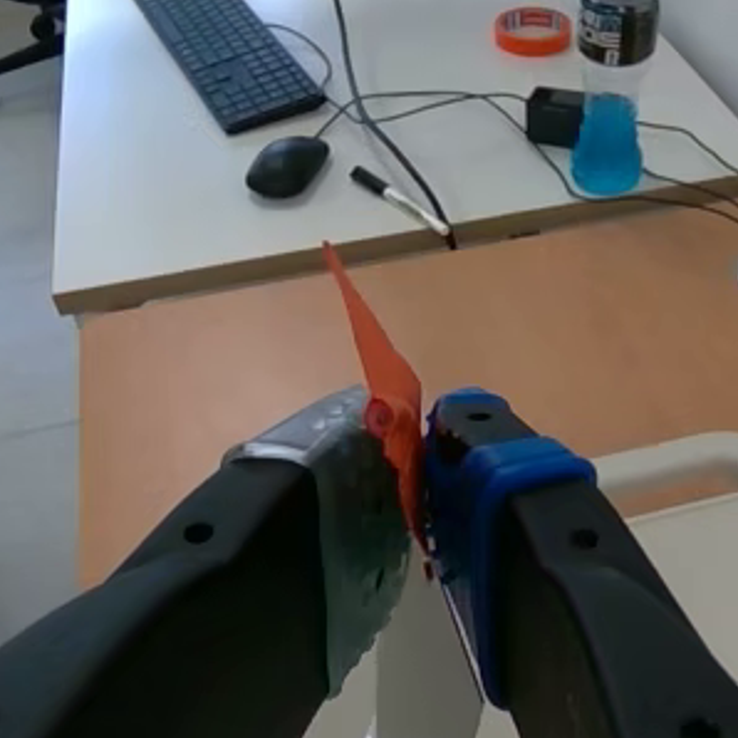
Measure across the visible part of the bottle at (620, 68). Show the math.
Real size ≈ 5.4 cm
Edges: (584, 67), (646, 69)
Size in pixels = sqrt((646 - 584)^2 + (69 - 67)^2) = 62 px
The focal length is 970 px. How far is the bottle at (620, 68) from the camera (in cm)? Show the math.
Distance from the camera = focal length * real size / size in pixels = 970 * 5.4 / 62 = 84.5 cm
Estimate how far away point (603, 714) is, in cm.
6.9
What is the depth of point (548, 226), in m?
0.91
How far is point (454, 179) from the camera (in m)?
0.93
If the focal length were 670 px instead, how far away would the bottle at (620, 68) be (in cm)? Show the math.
Distance from the camera = focal length * real size / size in pixels = 670 * 5.4 / 62 = 58.4 cm
